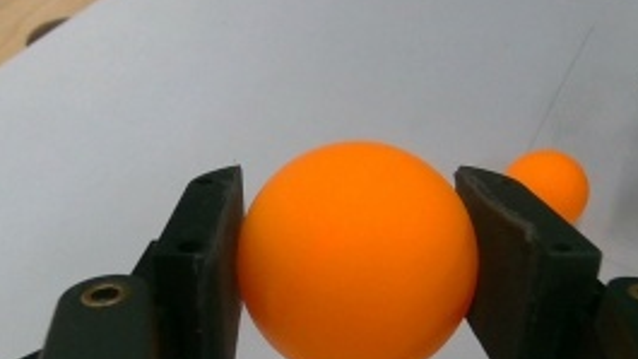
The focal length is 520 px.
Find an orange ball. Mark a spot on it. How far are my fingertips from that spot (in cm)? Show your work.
Where the fingertips would meet: at (338, 233), depth: about 10.8 cm
Orange ball: at (547, 169), depth: about 23.7 cm
Ahead = object depth - fingertip depth = 23.7 - 10.8 = 12.9 cm
Right of the fingertips: about 10.1 cm
Down from the fingertips: about -3.4 cm
Total distance = sqrt(ahead^2 + right^2 + down^2) = sqrt(12.9^2 + 10.1^2 + (-3.4)^2) = 16.7 cm
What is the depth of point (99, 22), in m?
0.343
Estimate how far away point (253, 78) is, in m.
0.319
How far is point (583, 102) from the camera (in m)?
0.322
